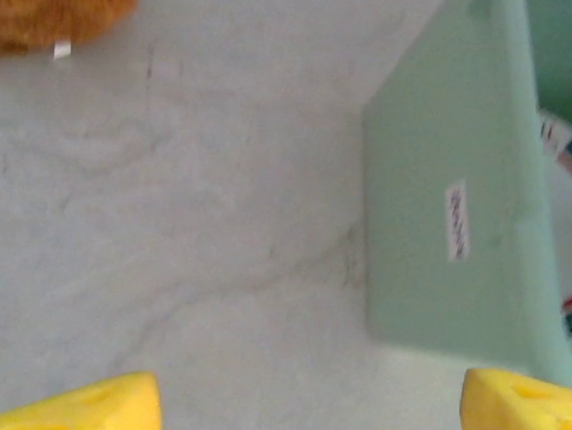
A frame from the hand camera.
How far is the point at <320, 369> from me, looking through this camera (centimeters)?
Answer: 32.4 centimeters.
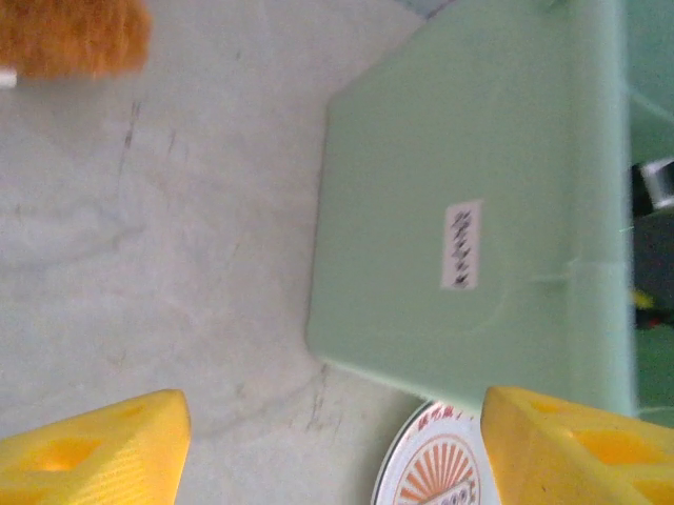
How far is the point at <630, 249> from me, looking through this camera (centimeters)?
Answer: 24.8 centimeters.
